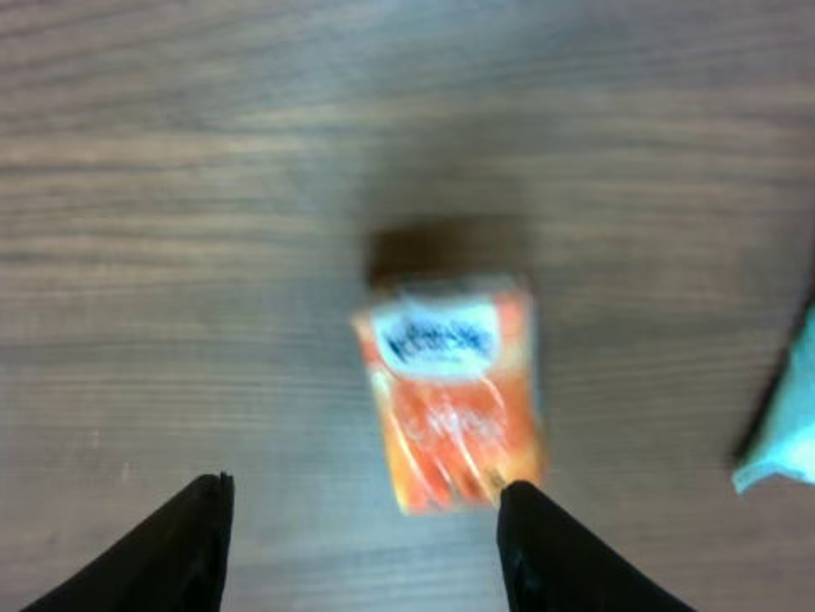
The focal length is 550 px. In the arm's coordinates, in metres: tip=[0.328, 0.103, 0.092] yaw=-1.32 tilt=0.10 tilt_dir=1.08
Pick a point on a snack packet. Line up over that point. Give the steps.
Snack packet: at (444, 332)
Where the gripper would land: (383, 340)
Gap right in the image ≈ 0.017 m
Gap up in the image ≈ 0.003 m
Image right, in the arm's axes = (cos(yaw), sin(yaw)) = (cos(-1.32), sin(-1.32)) = (0.248, -0.969)
Image up, in the arm's axes = (-sin(yaw), cos(yaw)) = (0.969, 0.248)
Move = gap right × image right + gap up × image up = 0.017 × (0.248, -0.969) + 0.003 × (0.969, 0.248) = (0.007, -0.016) m
Goal = tip + move = (0.328, 0.103) + (0.007, -0.016) = (0.335, 0.087) m
Distance to move = √(0.007² + (-0.016)²) = 0.017 m
Lined up before moving (within 0.02 m)? 0.017 < 0.02, so yes
